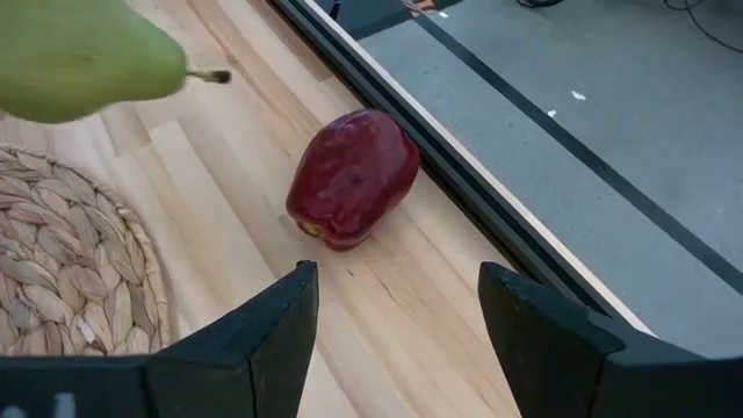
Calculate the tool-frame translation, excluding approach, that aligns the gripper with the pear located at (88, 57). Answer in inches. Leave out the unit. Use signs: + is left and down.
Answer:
(5.3, -2.4)
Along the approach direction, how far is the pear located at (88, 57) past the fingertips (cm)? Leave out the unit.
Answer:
8.4
